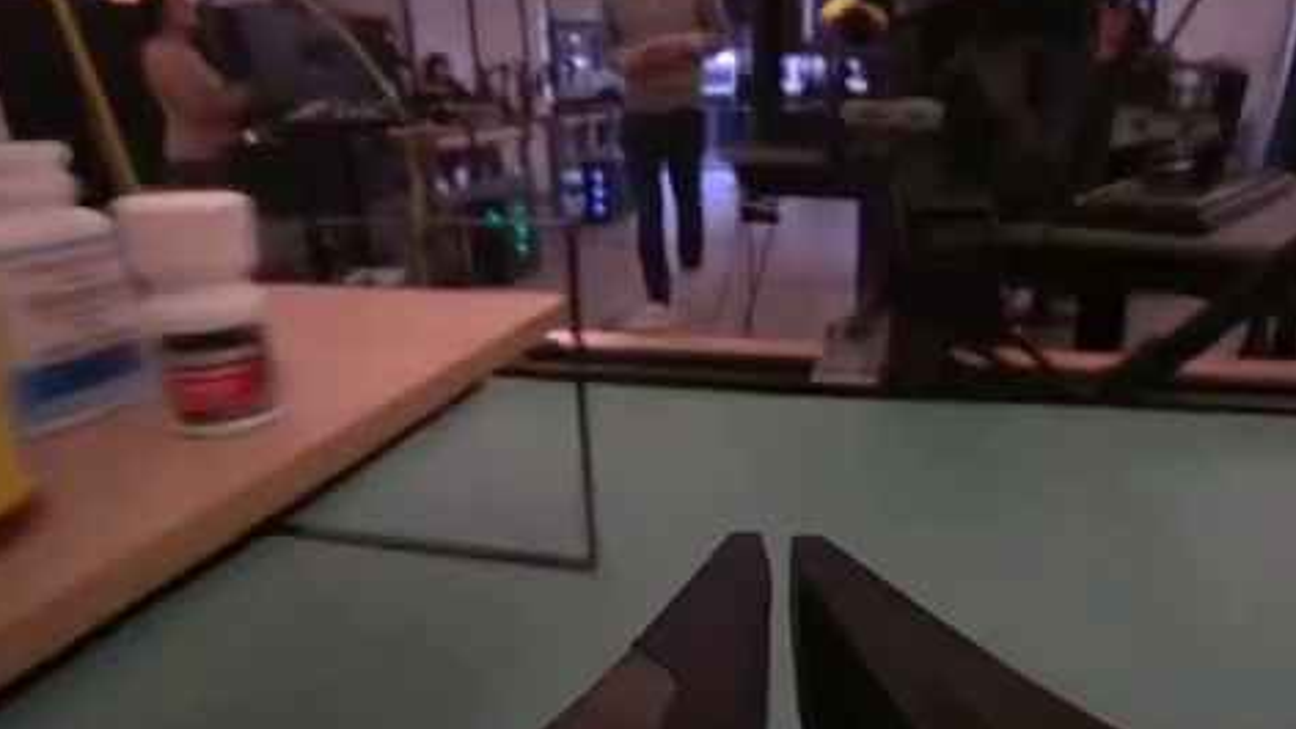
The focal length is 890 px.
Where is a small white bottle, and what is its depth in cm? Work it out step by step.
Position in the image: (59, 290)
Edges: (11, 144), (94, 418)
Apparent size = sqrt((94 - 11)^2 + (418 - 144)^2) = 286 px
Real size: about 8.5 cm
Distance from the camera = focal length * real size / apparent size = 890 * 8.5 / 286 = 26.5 cm
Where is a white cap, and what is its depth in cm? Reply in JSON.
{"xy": [185, 232], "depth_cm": 26.0}
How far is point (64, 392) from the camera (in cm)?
27.4
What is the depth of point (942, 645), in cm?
7.5
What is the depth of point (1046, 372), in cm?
68.1
